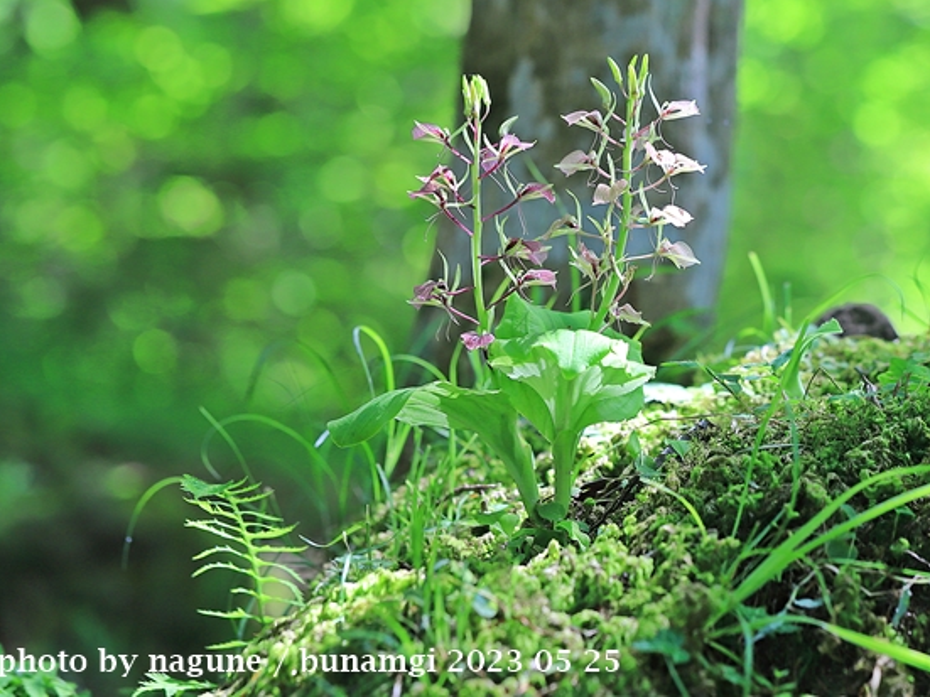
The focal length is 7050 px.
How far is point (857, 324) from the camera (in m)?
3.631
